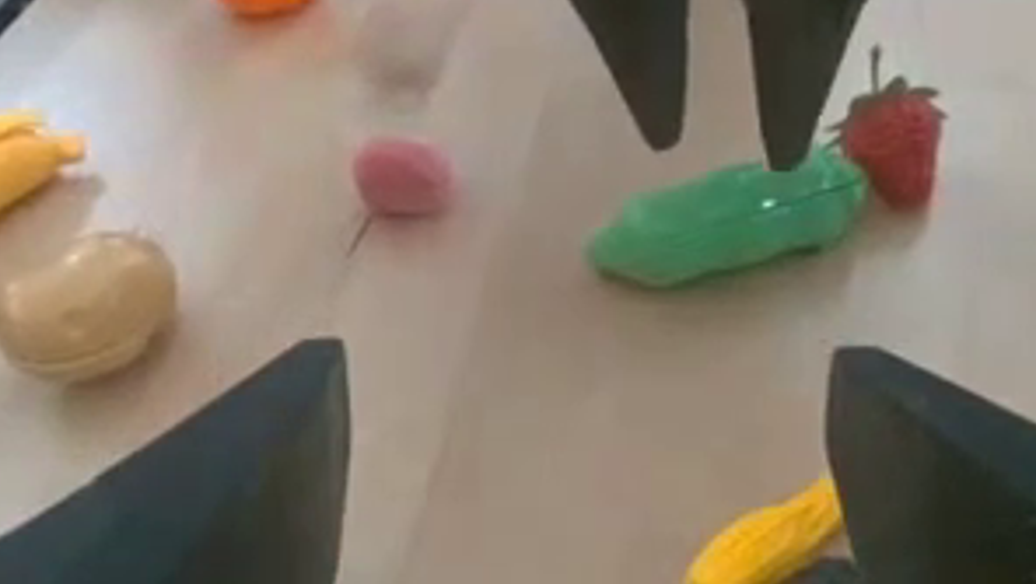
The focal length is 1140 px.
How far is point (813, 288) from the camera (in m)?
0.359
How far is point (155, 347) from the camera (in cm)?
38.0
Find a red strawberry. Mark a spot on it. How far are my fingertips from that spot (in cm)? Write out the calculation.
Where the fingertips would meet: at (588, 435), depth ≈ 10.9 cm
Red strawberry: at (890, 131), depth ≈ 37.0 cm
Forward = object depth − fingertip depth = 37.0 − 10.9 = 26.1 cm
Right of the fingertips ≈ 12.4 cm
Down from the fingertips ≈ -5.4 cm
Straight-line distance = √(forward² + right² + down²) = √(26.1² + 12.4² + (-5.4)²) = 29.4 cm
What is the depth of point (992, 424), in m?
0.087
